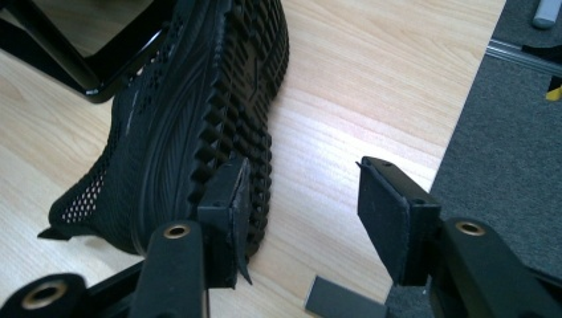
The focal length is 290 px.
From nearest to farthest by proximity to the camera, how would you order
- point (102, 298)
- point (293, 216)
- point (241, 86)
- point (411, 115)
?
point (102, 298)
point (241, 86)
point (293, 216)
point (411, 115)

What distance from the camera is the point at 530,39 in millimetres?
1139

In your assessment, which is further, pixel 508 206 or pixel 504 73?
pixel 504 73

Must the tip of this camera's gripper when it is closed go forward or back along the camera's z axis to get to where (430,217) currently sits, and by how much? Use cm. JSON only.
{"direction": "back", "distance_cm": 4.1}

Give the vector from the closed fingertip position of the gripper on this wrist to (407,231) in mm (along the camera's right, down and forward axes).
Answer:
(23, 12, -40)

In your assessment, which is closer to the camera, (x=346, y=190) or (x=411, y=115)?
(x=346, y=190)

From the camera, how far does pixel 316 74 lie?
252 millimetres

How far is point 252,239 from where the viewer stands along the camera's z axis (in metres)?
0.173

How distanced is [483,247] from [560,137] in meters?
1.244

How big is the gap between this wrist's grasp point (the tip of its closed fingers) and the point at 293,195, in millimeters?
94

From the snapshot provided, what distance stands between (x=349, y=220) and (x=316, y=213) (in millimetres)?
23

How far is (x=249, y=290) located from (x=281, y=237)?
0.124ft

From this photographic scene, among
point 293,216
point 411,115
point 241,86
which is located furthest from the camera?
point 411,115

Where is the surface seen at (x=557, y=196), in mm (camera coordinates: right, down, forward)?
(828, 114, 858)

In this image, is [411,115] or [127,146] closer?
[127,146]

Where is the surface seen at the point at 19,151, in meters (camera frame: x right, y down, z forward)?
(-0.213, -0.006, 0.233)

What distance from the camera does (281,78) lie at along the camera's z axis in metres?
0.234

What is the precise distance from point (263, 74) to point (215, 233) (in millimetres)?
150

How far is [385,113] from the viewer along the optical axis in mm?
231

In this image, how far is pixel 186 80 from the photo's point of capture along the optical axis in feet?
0.478

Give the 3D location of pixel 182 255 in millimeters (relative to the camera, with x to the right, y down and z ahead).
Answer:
(-21, 21, 62)

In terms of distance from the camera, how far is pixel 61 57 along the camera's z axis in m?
0.213

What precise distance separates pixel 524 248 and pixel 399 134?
869 millimetres

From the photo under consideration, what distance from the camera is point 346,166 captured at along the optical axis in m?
0.212

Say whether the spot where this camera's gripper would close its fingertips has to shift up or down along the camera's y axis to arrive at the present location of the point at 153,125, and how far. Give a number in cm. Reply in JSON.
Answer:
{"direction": "up", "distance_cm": 2.3}

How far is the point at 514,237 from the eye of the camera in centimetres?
81.3

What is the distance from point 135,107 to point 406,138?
0.621 feet
